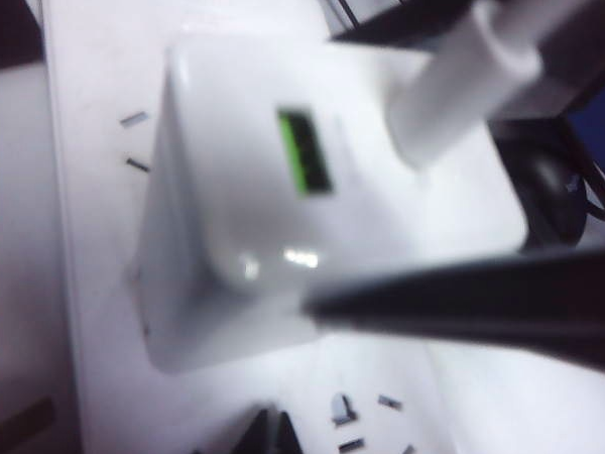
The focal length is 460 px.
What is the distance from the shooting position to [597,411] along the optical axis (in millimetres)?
193

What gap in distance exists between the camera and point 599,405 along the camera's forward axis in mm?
195

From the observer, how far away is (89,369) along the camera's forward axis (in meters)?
0.113

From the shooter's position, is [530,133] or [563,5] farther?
[530,133]

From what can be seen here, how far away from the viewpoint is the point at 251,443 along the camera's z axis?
0.084 m

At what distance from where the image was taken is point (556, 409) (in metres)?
0.184

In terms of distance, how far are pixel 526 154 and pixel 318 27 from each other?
115mm

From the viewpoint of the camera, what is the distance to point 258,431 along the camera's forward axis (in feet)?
0.291

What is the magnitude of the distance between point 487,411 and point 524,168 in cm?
10.4

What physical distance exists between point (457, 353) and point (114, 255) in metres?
0.127

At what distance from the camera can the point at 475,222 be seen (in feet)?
0.180

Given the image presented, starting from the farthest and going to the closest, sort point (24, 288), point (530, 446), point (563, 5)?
point (530, 446)
point (24, 288)
point (563, 5)

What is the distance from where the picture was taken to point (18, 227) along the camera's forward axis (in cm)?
12.7

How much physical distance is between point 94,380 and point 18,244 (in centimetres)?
4.4

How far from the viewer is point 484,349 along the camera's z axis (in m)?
0.180

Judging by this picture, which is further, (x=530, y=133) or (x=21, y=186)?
(x=530, y=133)

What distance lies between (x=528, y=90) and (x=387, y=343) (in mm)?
83

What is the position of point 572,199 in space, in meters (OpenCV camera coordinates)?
(0.121, -0.012, 0.203)

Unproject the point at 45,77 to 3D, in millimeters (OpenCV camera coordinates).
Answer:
(-82, -48, 150)

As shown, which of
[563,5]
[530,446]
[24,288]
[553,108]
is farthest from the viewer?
[530,446]

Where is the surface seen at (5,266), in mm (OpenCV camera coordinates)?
(-78, 10, 123)

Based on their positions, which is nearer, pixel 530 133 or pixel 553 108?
pixel 553 108

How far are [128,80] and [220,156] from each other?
12.3cm
